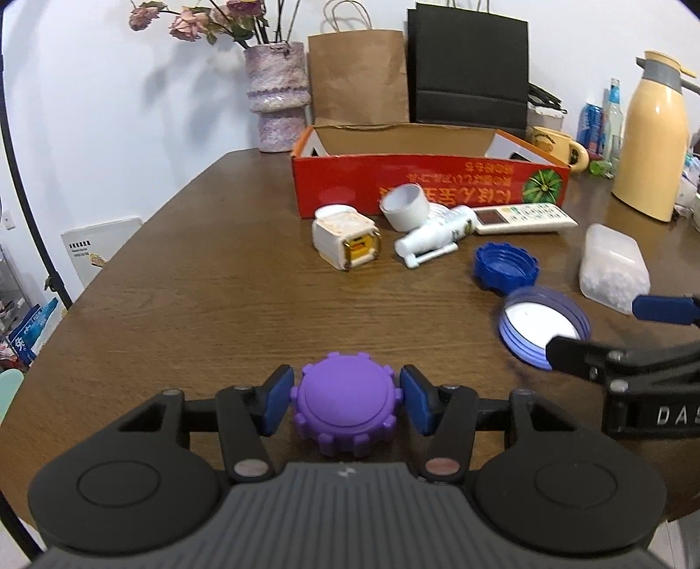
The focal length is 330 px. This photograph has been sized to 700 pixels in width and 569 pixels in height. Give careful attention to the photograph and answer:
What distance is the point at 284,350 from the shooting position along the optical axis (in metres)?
0.200

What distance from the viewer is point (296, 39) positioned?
1.851 feet

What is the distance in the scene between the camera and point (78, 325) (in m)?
0.221

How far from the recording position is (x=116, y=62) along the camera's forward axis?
0.534 m

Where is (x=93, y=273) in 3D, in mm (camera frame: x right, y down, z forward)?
(-929, -68, 929)

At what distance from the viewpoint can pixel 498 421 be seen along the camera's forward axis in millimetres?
94

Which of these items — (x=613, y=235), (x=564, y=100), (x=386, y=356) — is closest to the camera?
(x=386, y=356)

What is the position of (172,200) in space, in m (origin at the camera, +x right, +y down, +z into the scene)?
(-0.277, -0.144, 0.448)

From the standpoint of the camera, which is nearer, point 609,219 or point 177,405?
point 177,405

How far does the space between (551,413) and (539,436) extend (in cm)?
1.9

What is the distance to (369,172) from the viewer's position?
0.312 meters

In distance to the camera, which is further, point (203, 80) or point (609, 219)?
point (203, 80)

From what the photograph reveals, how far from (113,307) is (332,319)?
0.202 meters

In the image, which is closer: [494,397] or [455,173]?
[494,397]

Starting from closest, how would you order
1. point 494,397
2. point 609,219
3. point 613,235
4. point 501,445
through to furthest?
point 501,445
point 494,397
point 613,235
point 609,219

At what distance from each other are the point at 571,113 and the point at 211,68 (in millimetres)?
929

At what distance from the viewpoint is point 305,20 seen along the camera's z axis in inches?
21.02

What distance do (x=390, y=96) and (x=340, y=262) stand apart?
513 mm

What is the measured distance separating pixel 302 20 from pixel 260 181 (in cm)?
43.7

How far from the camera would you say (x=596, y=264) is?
0.208 metres

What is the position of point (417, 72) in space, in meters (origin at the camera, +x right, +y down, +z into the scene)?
(0.136, -0.429, 0.526)

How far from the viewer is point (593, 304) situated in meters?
0.216

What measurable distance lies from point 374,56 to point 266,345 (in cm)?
63.0
